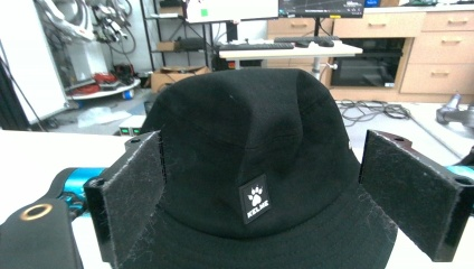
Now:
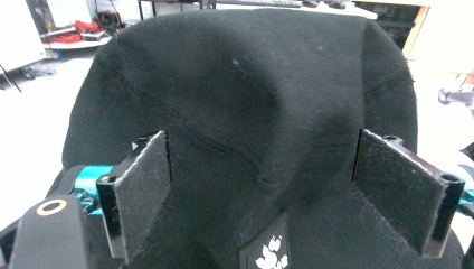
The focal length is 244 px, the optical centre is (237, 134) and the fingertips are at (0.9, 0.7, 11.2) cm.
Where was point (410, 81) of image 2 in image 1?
[331, 100]
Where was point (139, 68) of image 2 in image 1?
[179, 104]
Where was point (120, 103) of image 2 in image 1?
[167, 125]
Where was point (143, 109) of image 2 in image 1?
[181, 127]
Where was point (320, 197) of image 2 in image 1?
[287, 170]
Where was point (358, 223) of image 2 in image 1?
[314, 187]
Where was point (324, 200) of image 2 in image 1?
[291, 172]
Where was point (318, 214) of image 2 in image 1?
[287, 181]
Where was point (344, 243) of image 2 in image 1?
[308, 199]
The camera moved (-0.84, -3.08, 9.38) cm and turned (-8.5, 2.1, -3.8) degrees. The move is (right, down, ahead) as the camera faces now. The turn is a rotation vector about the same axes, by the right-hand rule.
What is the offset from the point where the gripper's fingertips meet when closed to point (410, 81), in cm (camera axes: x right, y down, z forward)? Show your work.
Match in image 1: (331, 100)
Lens distortion: small
Without the rotation = (331, 100) rotated by (8.5, -2.1, 3.8) degrees = (327, 69)
Parallax in x = 327 - 410 = -83 px
Pixels from centre = 327 - 237 = 90 px
Depth = (focal length · move right - pixels from centre · move ahead) / parallax = (244 · (-0.84) - 90 · 9.38) / (-83) = (-204.96 - 844.2) / (-83) = -1049.16 / (-83) = 12.6 cm
Right of the camera ≈ 9.1 cm
Down from the camera ≈ -2.8 cm
From the fingertips = (right, down, depth) - fingertips = (9.1, -2.8, 12.6) - (0.9, 0.7, 11.2) = (8.2, -3.5, 1.4) cm
Between the fingers? no
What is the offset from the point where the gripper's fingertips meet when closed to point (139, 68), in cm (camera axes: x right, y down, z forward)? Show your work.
Match in image 1: (179, 104)
Lens distortion: small
Without the rotation = (179, 104) rotated by (8.5, -2.1, 3.8) degrees = (171, 62)
Parallax in x = 171 - 139 = 32 px
Pixels from centre = 171 - 237 = -66 px
Depth = (focal length · move right - pixels from centre · move ahead) / parallax = (244 · (-0.84) - (-66) · 9.38) / 32 = (-204.96 - (-619.08)) / 32 = 414.12 / 32 = 12.9 cm
Right of the camera = (x - centre x) · depth / focal length = (139 - 237) · 12.9 / 244 = -5.2 cm
Down from the camera = (y - centre y) · depth / focal length = (68 - 134) · 12.9 / 244 = -3.5 cm
From the fingertips = (right, down, depth) - fingertips = (-5.2, -3.5, 12.9) - (0.9, 0.7, 11.2) = (-6.1, -4.2, 1.7) cm
Between the fingers? no
